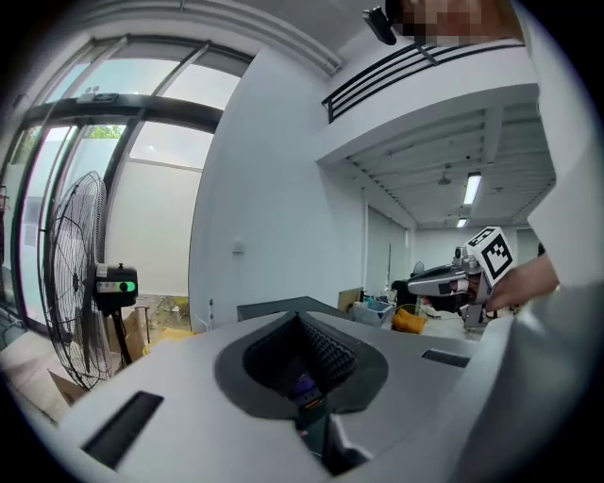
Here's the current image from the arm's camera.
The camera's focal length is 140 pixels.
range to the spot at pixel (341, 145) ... 127 centimetres
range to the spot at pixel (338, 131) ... 129 centimetres
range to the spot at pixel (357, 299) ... 201 centimetres
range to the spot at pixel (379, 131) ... 99 centimetres
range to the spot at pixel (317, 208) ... 154 centimetres
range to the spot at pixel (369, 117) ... 99 centimetres
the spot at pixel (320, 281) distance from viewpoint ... 156 centimetres
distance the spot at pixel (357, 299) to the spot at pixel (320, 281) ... 89 centimetres
